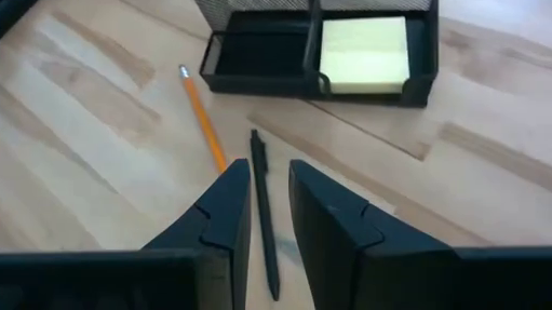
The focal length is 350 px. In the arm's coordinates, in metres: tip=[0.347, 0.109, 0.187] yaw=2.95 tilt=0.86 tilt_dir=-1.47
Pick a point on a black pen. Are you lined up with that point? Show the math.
Black pen: pixel (265, 234)
Where the gripper would land, going straight down: (335, 242)
Offset right in the image ≈ -0.057 m
Offset up in the image ≈ 0.008 m
Image right, in the arm's axes = (cos(yaw), sin(yaw)) = (cos(2.95), sin(2.95)) = (-0.982, 0.190)
Image up, in the arm's axes = (-sin(yaw), cos(yaw)) = (-0.190, -0.982)
Move = offset right × image right + offset up × image up = -0.057 × (-0.982, 0.190) + 0.008 × (-0.190, -0.982) = (0.054, -0.019) m
Target = tip + move = (0.347, 0.109) + (0.054, -0.019) = (0.401, 0.090) m
Length of the move = √(0.054² + (-0.019)²) = 0.057 m
Lined up (within 0.02 m)? 0.057 ≥ 0.02, so no
